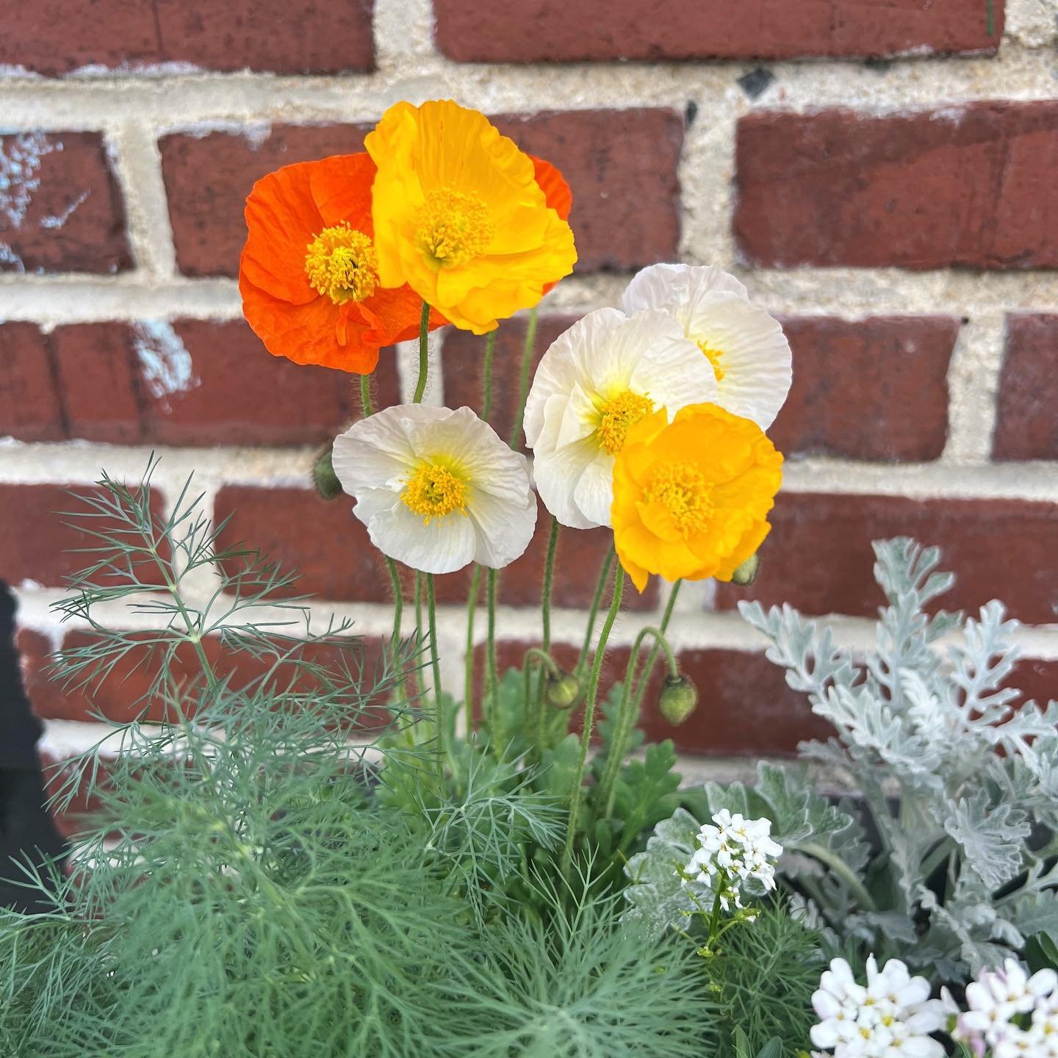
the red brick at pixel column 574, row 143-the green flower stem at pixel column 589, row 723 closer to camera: green flower stem
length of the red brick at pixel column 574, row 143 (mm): 216
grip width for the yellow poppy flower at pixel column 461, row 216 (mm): 72
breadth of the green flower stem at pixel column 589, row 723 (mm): 3
